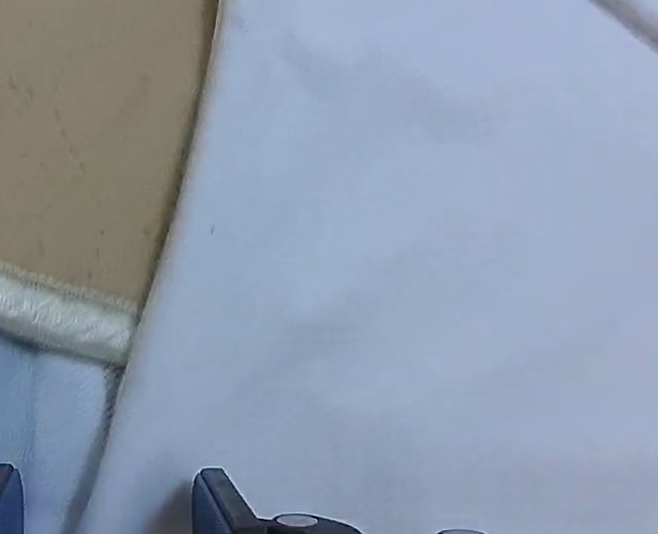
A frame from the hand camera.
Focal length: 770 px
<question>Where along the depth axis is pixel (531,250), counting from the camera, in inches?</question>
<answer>roughly 10.5 inches</answer>
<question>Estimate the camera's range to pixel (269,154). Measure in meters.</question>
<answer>roughly 0.211 meters</answer>
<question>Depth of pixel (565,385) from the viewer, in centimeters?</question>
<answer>roughly 25.5 centimeters</answer>
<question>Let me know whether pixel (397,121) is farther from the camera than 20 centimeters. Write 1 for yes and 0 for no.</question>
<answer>1</answer>
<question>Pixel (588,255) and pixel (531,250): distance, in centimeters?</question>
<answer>roughly 3.6 centimeters</answer>
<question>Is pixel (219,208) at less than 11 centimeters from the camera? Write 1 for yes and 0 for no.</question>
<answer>0</answer>
